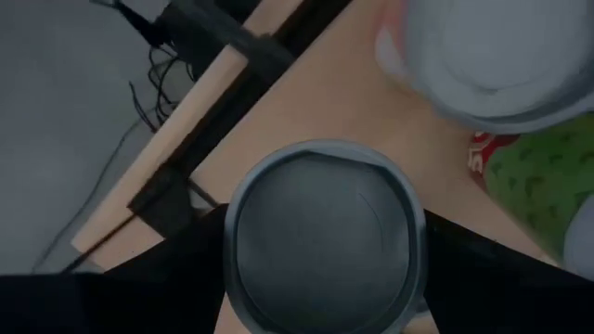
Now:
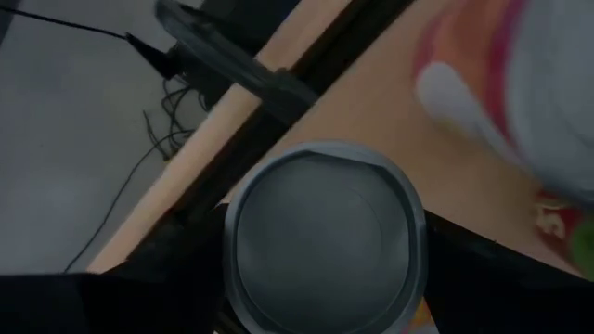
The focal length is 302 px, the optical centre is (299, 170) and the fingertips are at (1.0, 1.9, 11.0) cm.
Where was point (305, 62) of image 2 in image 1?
[286, 28]
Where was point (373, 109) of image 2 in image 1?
[339, 68]
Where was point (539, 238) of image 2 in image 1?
[470, 177]
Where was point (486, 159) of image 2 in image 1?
[427, 111]
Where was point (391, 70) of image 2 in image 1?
[354, 35]
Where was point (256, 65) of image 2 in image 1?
[244, 31]
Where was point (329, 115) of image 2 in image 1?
[304, 73]
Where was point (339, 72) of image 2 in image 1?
[314, 37]
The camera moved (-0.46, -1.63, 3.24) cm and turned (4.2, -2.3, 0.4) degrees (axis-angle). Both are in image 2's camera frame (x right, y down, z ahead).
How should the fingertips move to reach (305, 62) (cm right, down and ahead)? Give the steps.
In image 1: (286, 28)
Lens distortion: small
With the camera's turn undone = (286, 28) rotated by (-4.2, 2.3, -0.4) degrees = (297, 54)
Disparity in x = 297 - 305 = -8 px, too small to triangulate
Estimated depth ≈ 15.9 cm
Right of the camera = (x - centre x) * depth / focal length = (305 - 299) * 15.9 / 302 = 0.3 cm
Down from the camera = (y - centre y) * depth / focal length = (62 - 170) * 15.9 / 302 = -5.7 cm
From the fingertips = (right, down, depth) - fingertips = (0.3, -5.7, 15.9) - (1.0, 1.9, 11.0) = (-0.7, -7.6, 4.9) cm
Would the fingertips close on that exact spot? no
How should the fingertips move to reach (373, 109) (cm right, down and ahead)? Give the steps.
In image 1: (339, 68)
Lens distortion: small
With the camera's turn undone = (339, 68) rotated by (-4.2, 2.3, -0.4) degrees = (350, 91)
Disparity in x = 350 - 373 = -23 px
Pixels from centre = 350 - 299 = 51 px
Depth = (focal length * move right - pixels from centre * move ahead) / disparity = (302 * (-0.46) - 51 * 3.24) / (-23) = (-138.92 - 165.24) / (-23) = -304.16 / (-23) = 13.2 cm
Right of the camera = (x - centre x) * depth / focal length = (373 - 299) * 13.2 / 302 = 3.2 cm
Down from the camera = (y - centre y) * depth / focal length = (109 - 170) * 13.2 / 302 = -2.7 cm
From the fingertips = (right, down, depth) - fingertips = (3.2, -2.7, 13.2) - (1.0, 1.9, 11.0) = (2.2, -4.6, 2.2) cm
Would the fingertips close on that exact spot? no
